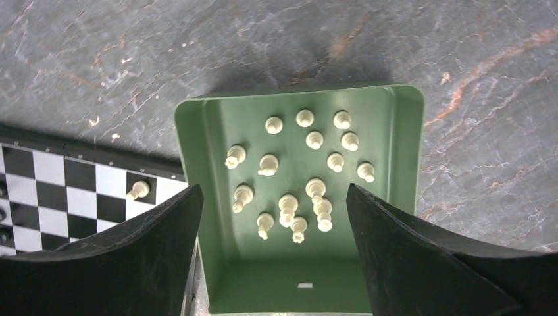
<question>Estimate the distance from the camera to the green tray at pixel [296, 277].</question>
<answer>29 centimetres</answer>
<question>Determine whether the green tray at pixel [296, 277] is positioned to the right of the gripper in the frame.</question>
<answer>yes</answer>
